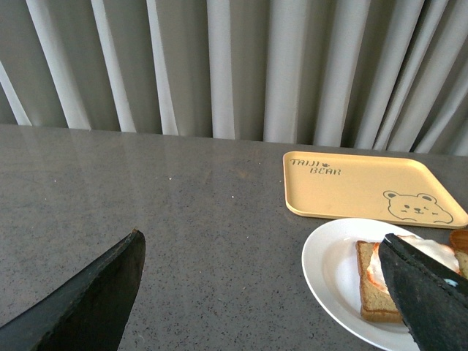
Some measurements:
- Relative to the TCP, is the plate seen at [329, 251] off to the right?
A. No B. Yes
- B
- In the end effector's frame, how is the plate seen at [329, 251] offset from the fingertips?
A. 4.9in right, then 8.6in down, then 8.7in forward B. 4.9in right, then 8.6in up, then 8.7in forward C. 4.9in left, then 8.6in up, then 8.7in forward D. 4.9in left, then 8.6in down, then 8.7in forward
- A
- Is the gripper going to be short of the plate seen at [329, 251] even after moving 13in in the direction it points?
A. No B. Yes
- A
